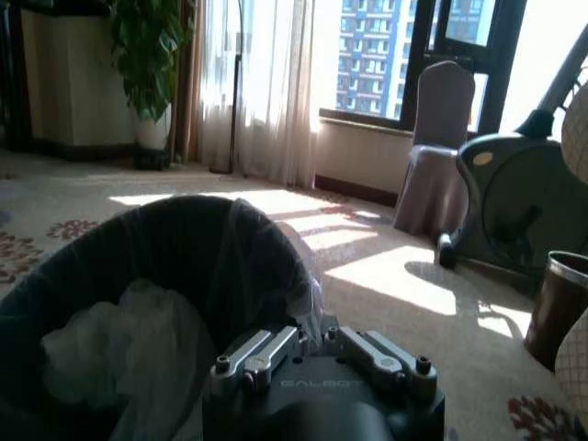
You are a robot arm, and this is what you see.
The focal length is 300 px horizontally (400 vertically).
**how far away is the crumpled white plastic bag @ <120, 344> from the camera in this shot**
Maybe 0.20m.

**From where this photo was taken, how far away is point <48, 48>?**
The camera is 2.33m from point <48, 48>.

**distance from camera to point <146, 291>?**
0.23m or so.

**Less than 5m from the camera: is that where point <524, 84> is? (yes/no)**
Yes.

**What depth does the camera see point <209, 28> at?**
It's roughly 2.89m from the lens.

